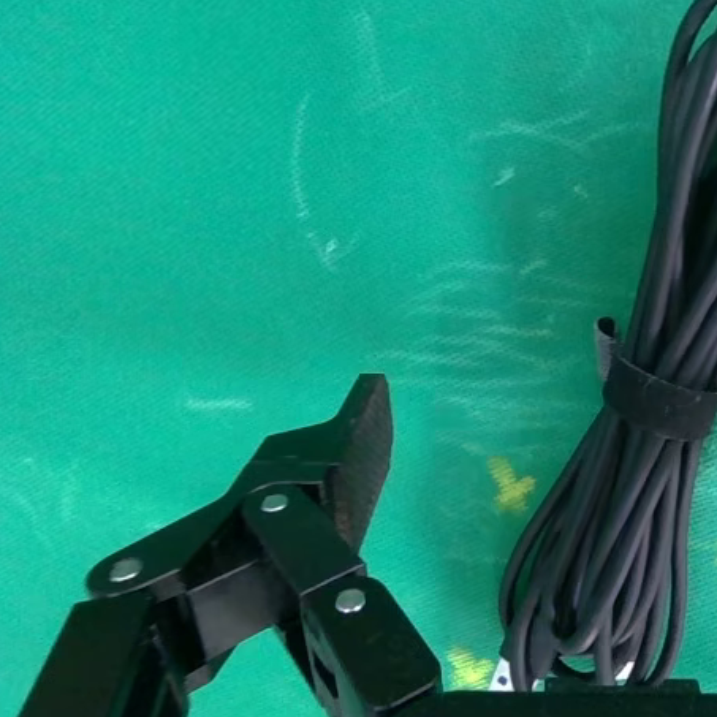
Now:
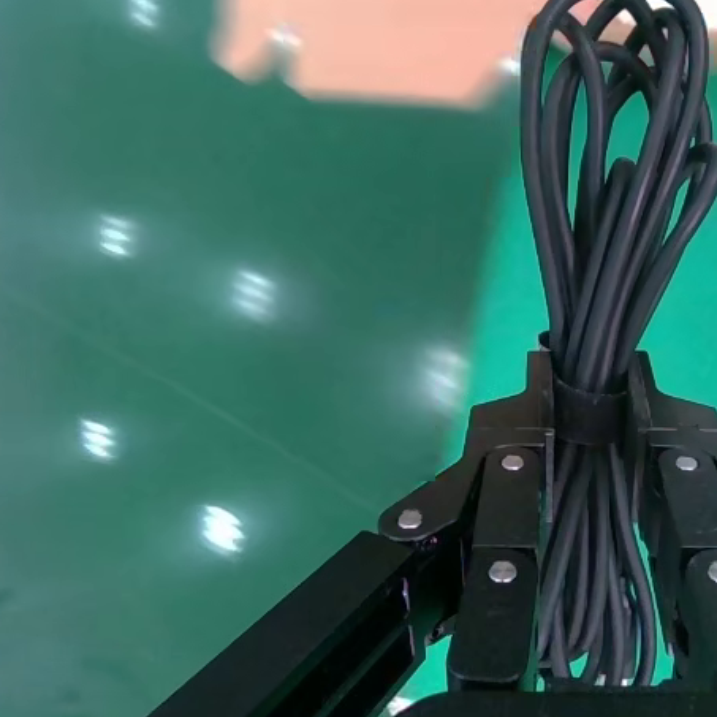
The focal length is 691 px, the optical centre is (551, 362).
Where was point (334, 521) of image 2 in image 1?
out of view
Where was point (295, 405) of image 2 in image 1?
out of view
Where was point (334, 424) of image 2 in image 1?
out of view
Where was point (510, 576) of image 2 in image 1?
on the gripper
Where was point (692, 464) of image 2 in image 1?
on the gripper
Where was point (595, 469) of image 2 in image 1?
moved
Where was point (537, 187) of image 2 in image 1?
moved
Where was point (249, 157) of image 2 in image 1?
out of view
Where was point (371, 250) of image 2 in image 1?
out of view
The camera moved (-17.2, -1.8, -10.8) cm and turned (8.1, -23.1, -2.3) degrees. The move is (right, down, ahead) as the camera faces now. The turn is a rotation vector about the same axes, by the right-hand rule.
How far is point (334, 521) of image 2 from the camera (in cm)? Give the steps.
In image 1: out of view, so can't triangulate
Depth ≈ 51.5 cm
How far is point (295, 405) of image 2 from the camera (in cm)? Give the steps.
In image 1: out of view, so can't triangulate
Depth ≈ 52.1 cm
